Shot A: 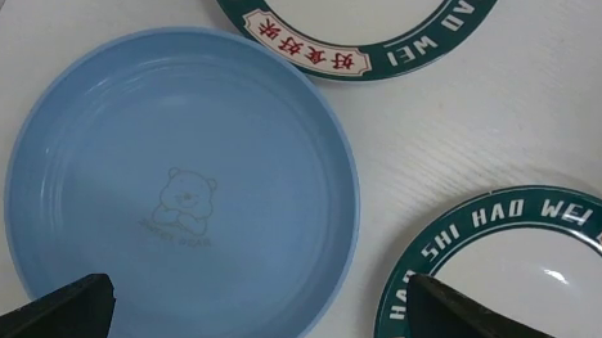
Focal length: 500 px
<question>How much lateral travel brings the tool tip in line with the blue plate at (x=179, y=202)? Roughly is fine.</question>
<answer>6 cm left</answer>
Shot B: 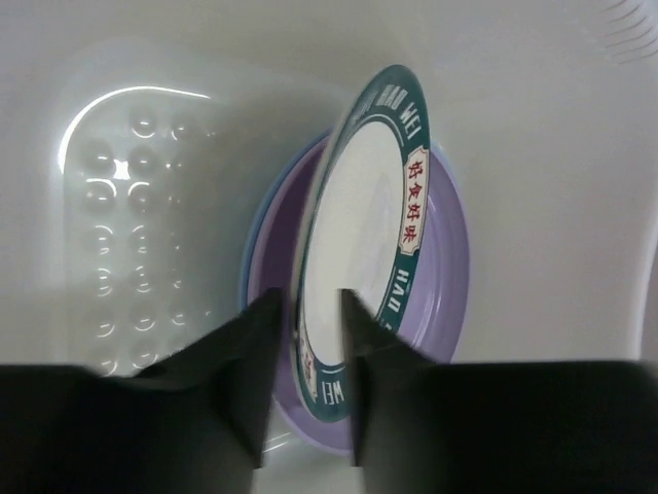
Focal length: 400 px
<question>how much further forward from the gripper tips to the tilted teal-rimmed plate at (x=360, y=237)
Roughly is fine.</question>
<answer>3 cm</answer>
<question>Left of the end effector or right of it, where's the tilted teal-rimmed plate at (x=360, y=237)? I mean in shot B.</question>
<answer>right</answer>
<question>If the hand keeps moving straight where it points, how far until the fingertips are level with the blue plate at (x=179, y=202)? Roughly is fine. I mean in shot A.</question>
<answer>12 cm</answer>
